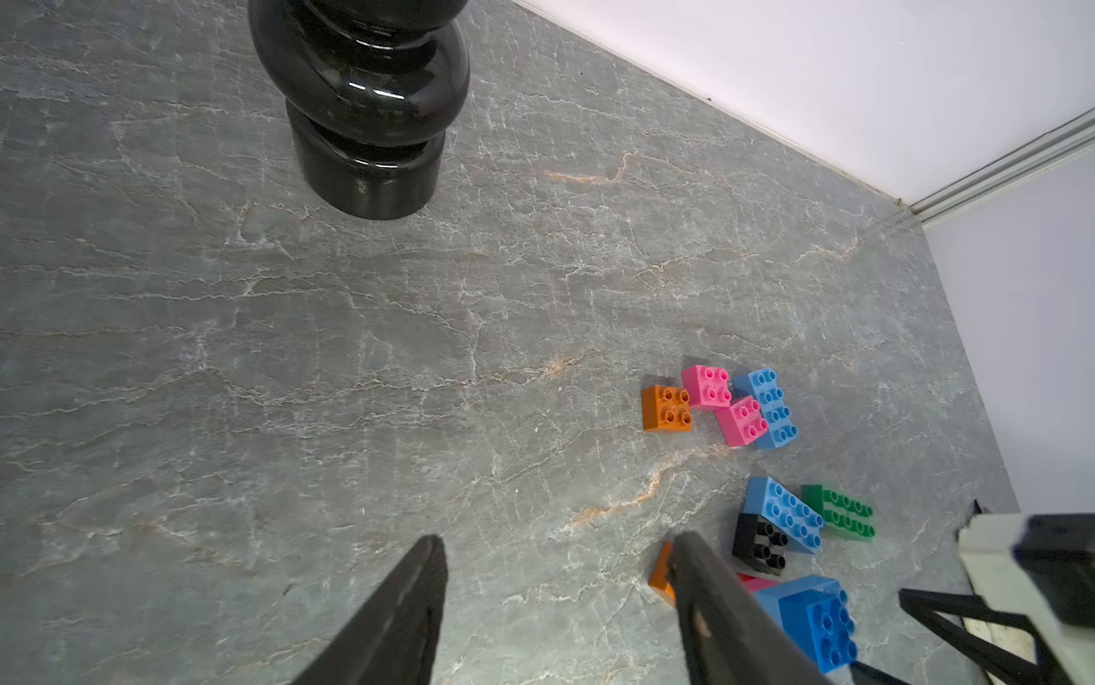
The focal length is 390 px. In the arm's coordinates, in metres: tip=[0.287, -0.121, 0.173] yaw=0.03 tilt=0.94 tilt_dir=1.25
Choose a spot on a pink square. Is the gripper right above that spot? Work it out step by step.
Pink square: at (705, 379)
Spot straight below the gripper: (439, 527)
Offset right in the picture ≈ 0.203 m
Offset up in the picture ≈ 0.102 m
Picture right, in the arm's axes = (cos(yaw), sin(yaw)) = (cos(0.03), sin(0.03)) = (1.000, 0.030)
Picture up, in the arm's axes = (-sin(yaw), cos(yaw)) = (-0.030, 1.000)
Move = offset right × picture right + offset up × picture up = 0.203 × (1.000, 0.030) + 0.102 × (-0.030, 1.000) = (0.200, 0.108) m
Target = tip + move = (0.287, -0.121) + (0.200, 0.108) = (0.487, -0.013) m
Distance to move = √(0.200² + 0.108²) = 0.227 m
Lined up (within 0.02 m)? 0.227 ≥ 0.02, so no
